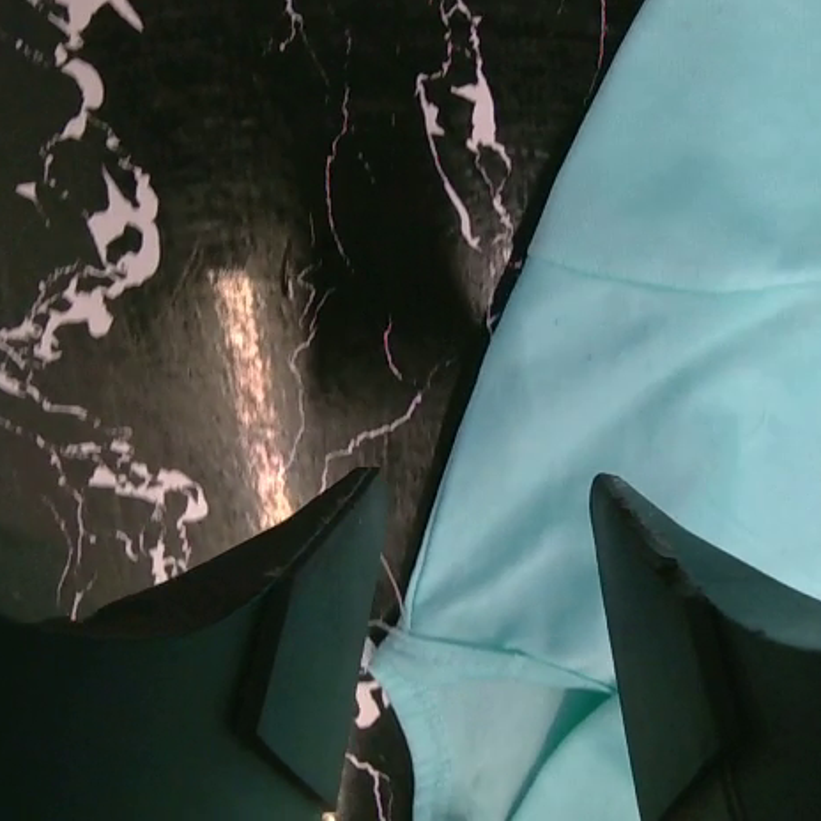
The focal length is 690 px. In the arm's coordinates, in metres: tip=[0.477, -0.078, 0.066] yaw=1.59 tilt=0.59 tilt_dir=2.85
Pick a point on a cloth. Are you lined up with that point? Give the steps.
Cloth: at (782, 317)
Spot straight below the gripper: (453, 415)
Offset right in the picture ≈ 0.098 m
Offset up in the picture ≈ 0.027 m
Picture right, in the arm's axes = (cos(yaw), sin(yaw)) = (cos(1.59), sin(1.59)) = (-0.019, 1.000)
Picture up, in the arm's axes = (-sin(yaw), cos(yaw)) = (-1.000, -0.019)
Move = offset right × picture right + offset up × picture up = 0.098 × (-0.019, 1.000) + 0.027 × (-1.000, -0.019) = (-0.029, 0.097) m
Goal = tip + move = (0.477, -0.078) + (-0.029, 0.097) = (0.448, 0.019) m
Length of the move = √((-0.029)² + 0.097²) = 0.101 m
Lined up (within 0.02 m)? 0.101 ≥ 0.02, so no
